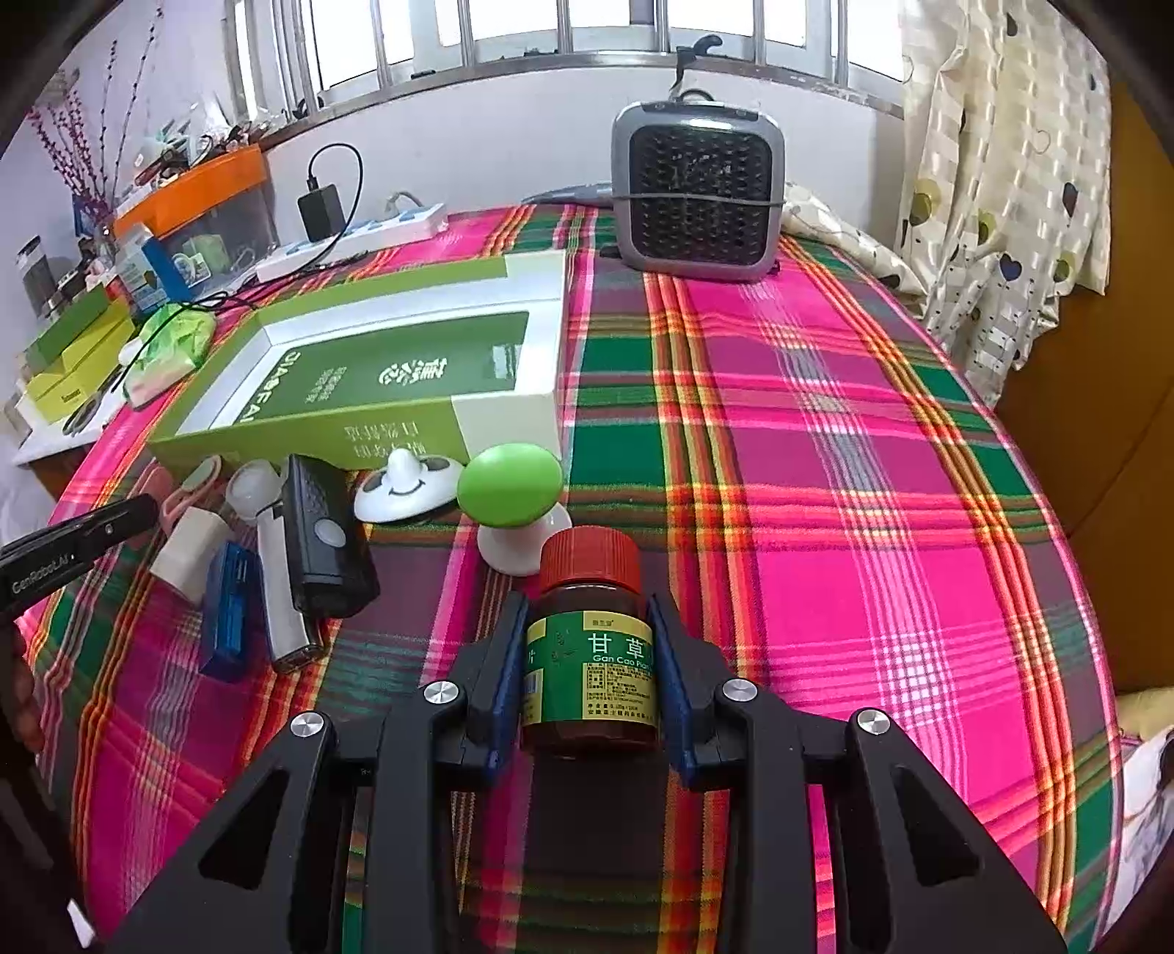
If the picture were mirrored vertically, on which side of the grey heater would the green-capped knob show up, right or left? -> left
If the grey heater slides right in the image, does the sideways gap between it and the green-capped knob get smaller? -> no
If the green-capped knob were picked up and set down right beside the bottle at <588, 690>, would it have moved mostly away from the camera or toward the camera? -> toward the camera
